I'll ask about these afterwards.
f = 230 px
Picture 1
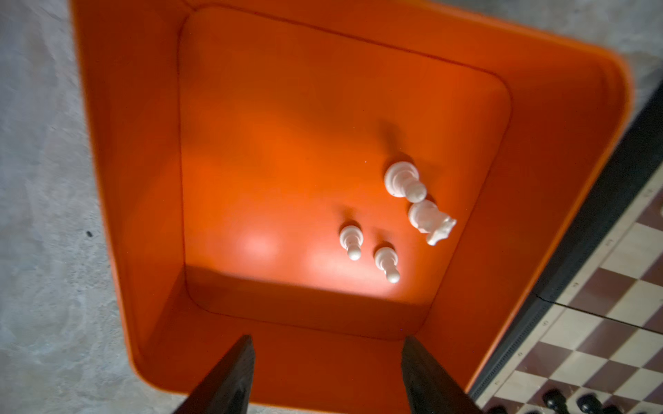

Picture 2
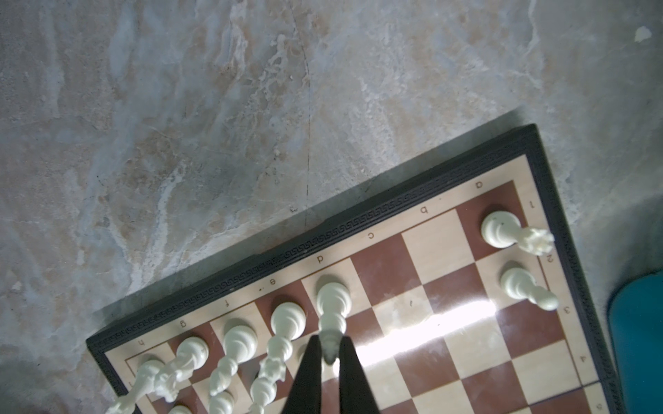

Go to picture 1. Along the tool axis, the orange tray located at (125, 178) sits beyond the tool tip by 3 cm.
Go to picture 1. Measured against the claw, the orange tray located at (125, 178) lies left.
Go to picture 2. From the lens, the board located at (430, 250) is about 13 cm away.
